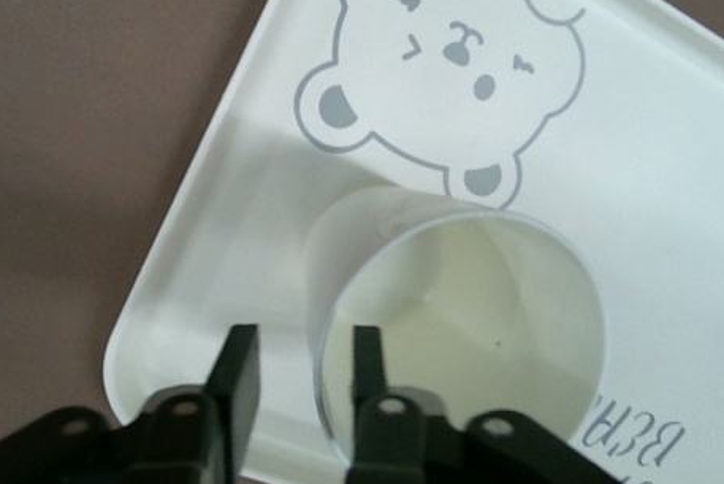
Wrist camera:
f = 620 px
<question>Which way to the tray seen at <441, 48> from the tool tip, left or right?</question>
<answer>Right</answer>
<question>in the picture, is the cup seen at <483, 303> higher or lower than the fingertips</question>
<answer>Higher</answer>
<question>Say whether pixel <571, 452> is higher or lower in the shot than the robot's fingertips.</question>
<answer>Lower</answer>
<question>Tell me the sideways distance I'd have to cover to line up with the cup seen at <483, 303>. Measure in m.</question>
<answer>Right: 0.056 m</answer>
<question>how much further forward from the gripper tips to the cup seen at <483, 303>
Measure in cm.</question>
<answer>Roughly 3.7 cm</answer>
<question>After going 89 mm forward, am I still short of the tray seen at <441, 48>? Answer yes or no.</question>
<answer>No</answer>
